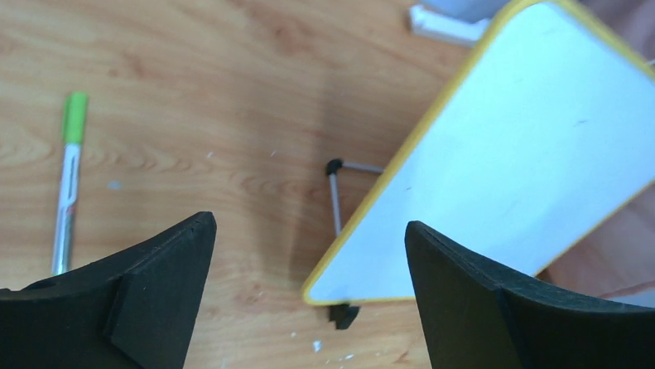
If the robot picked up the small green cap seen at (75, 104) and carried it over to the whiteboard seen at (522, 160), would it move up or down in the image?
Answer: down
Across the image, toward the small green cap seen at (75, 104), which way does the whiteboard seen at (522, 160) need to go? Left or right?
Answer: left
